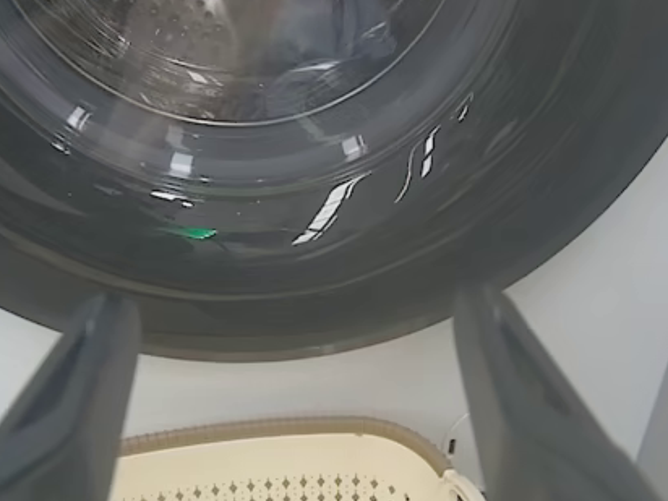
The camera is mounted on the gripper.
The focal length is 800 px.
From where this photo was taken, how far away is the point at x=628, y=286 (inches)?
20.0
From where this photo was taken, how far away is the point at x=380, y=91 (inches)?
17.0
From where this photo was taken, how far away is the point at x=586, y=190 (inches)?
16.0
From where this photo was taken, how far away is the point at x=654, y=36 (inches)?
14.3
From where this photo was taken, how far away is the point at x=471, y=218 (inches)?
16.3
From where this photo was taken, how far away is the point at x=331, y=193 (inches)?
16.9
